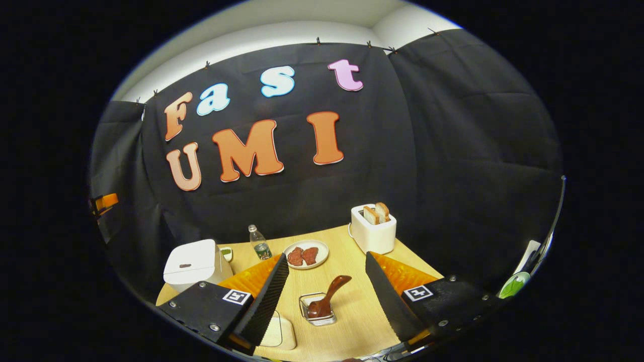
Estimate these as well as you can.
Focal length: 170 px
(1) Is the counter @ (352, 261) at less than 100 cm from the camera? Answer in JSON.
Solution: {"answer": true}
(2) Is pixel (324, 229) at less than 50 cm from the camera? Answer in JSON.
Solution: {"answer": false}
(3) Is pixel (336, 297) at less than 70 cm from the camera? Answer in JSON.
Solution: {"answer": true}
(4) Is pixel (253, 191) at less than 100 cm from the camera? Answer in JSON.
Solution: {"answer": true}
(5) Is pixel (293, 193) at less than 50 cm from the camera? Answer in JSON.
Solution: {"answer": false}
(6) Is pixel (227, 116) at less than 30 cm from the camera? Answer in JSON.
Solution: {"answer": false}
